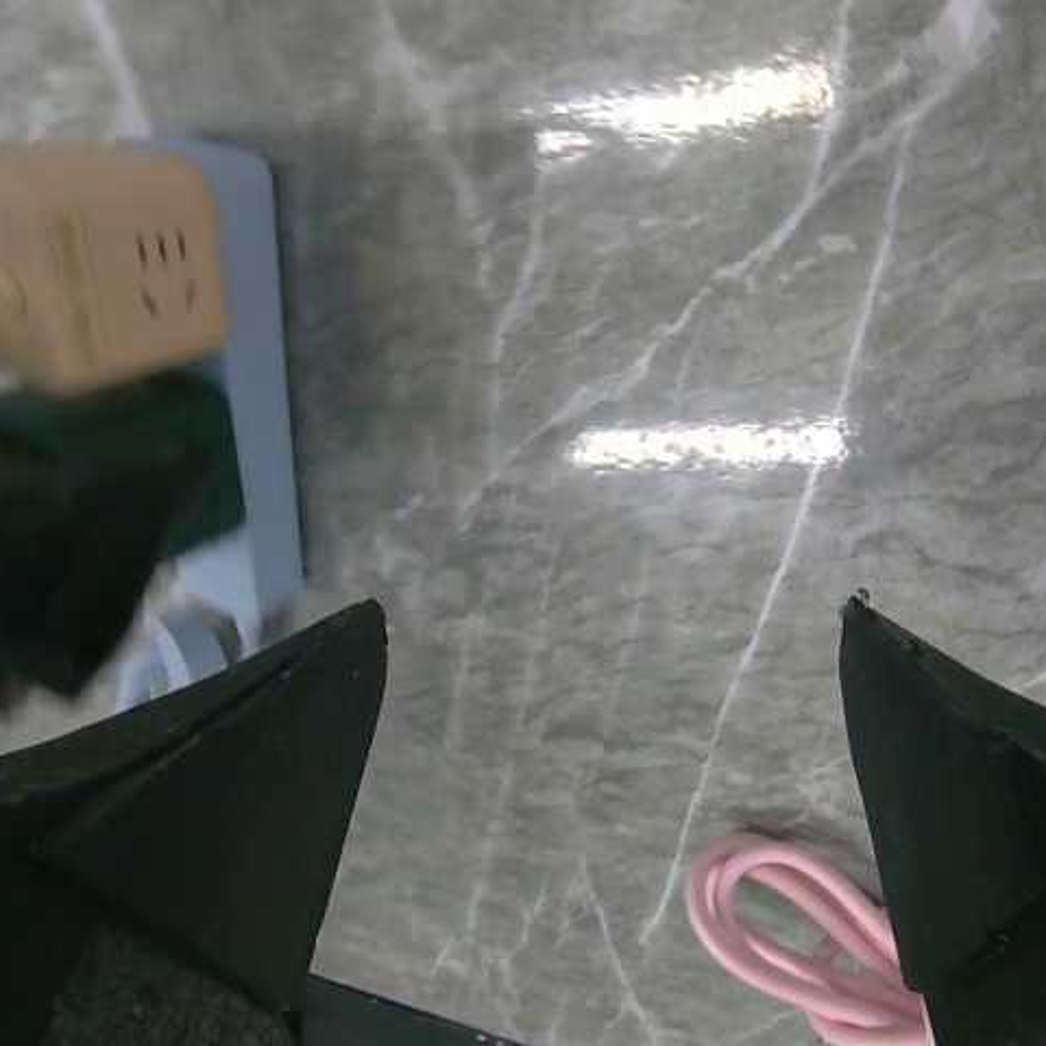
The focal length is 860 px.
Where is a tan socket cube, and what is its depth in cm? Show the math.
Position in the image: (70, 256)
Edge pixels: (76, 144), (76, 391)
Size in the image = 391 − 144 = 247 px
Real size ≈ 6.6 cm
Depth = focal length × real size / size in the image = 860 × 6.6 / 247 = 23.0 cm
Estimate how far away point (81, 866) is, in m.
0.070
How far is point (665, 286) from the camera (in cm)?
24.1
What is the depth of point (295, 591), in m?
0.356
